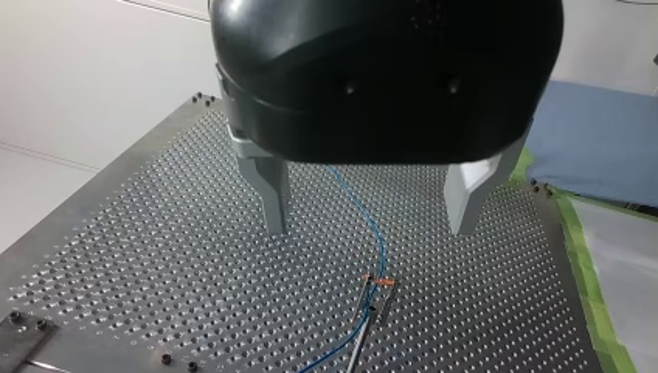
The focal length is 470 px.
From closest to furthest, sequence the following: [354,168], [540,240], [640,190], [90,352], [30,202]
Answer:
[90,352] → [540,240] → [354,168] → [640,190] → [30,202]

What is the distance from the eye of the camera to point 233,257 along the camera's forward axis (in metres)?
0.667

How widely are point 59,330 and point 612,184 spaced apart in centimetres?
111.3

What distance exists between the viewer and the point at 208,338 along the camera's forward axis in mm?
549

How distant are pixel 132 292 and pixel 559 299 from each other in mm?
617

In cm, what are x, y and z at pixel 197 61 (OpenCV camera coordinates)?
(-44.0, -45.0, 152.4)

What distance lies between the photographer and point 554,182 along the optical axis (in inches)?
42.34

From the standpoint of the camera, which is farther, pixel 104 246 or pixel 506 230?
pixel 506 230

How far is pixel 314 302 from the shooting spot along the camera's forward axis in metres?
0.627

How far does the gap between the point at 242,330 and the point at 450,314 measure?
28.6 centimetres

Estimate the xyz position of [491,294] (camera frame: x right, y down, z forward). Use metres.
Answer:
(0.235, 0.140, 0.709)

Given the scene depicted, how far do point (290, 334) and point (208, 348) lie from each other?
9.8 cm

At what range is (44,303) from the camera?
54.2 cm

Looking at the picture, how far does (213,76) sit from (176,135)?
705mm

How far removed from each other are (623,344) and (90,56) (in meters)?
1.670

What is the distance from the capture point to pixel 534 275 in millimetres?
768

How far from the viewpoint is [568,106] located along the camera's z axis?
1322mm

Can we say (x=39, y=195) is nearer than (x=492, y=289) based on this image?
No

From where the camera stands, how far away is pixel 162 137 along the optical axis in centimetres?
89.1

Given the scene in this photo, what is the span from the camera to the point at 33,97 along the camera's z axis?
1.707 meters

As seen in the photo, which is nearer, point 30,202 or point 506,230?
point 506,230

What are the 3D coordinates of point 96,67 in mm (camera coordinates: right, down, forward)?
(-801, -451, 1598)

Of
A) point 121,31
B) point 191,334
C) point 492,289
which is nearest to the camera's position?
point 191,334
